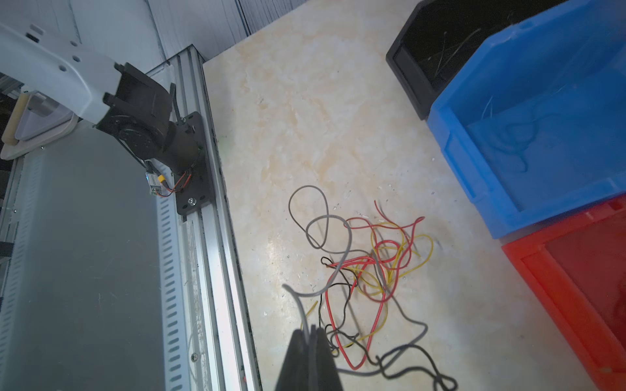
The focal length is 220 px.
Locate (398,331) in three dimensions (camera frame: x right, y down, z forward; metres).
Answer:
(0.100, 0.128, 0.244)

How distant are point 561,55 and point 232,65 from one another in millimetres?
503

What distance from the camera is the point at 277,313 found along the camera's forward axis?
288 mm

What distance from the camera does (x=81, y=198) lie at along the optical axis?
46.4 centimetres

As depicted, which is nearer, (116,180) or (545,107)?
(545,107)

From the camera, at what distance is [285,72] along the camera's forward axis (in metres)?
0.417

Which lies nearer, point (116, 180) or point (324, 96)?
point (324, 96)

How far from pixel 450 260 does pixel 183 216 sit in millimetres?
400

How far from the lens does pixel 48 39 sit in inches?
8.66

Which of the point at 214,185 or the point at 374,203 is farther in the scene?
the point at 214,185

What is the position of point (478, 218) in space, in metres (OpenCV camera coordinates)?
(0.197, 0.011, 0.254)

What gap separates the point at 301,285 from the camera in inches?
11.42

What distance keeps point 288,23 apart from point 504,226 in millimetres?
507

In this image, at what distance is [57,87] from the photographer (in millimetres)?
231

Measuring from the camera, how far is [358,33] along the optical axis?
1.299 feet

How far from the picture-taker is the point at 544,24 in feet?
0.617

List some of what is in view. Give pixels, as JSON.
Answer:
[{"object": "grey cable", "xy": [348, 243]}]

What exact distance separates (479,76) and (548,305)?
20.7cm
